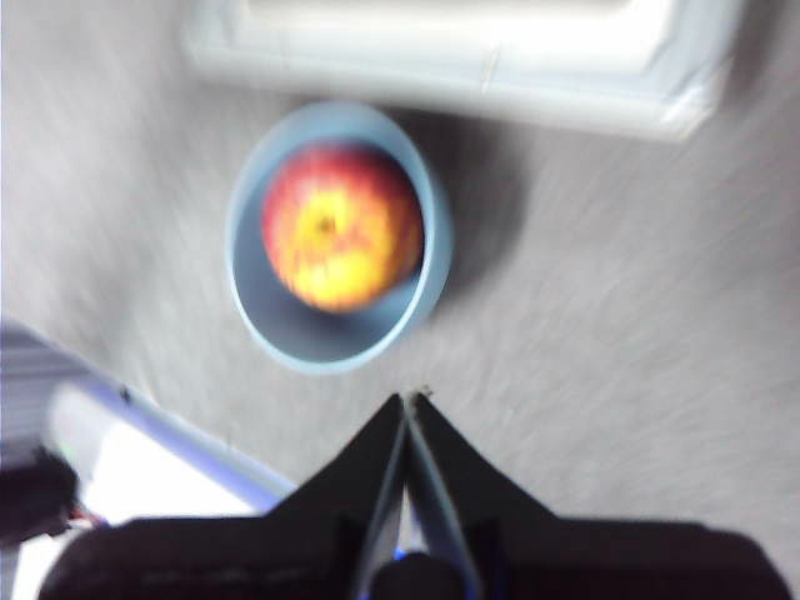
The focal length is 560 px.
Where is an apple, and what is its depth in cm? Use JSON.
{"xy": [340, 213], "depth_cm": 25.0}
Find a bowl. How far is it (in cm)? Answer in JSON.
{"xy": [309, 340], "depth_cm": 28.8}
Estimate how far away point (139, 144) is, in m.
0.43
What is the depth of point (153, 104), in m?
0.42
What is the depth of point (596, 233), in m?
0.25
